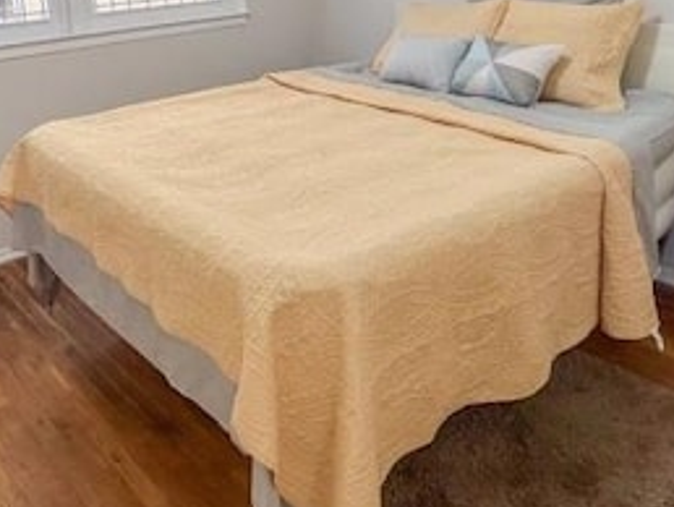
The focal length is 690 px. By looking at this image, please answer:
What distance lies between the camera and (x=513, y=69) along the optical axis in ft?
8.38

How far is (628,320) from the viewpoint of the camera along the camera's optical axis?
215 cm

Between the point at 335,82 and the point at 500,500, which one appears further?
the point at 335,82

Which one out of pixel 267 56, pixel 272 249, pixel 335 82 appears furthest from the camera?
pixel 267 56

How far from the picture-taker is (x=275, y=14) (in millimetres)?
3788

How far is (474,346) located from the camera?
1750 millimetres

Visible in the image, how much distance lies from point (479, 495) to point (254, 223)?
924 millimetres

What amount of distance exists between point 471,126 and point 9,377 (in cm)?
175

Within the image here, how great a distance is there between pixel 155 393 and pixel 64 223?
0.63 meters

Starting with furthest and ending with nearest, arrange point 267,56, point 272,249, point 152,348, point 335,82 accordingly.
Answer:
point 267,56, point 335,82, point 152,348, point 272,249

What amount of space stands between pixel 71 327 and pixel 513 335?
5.36 feet

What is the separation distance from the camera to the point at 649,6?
8.94 feet

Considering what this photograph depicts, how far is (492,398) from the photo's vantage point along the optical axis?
1.85 m

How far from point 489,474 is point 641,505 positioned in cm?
36

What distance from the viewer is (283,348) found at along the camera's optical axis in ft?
4.66

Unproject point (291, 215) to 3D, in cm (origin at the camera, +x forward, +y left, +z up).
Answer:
(170, 12, 11)

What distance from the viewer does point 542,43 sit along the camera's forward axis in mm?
2658

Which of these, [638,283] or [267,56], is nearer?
[638,283]

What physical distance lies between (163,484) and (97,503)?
172mm

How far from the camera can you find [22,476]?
1979mm

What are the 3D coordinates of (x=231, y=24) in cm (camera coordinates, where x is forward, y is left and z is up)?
(358, 59, 126)

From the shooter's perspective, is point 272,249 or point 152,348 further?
point 152,348

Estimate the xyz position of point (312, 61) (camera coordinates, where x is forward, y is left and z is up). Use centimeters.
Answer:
(413, 16, 120)
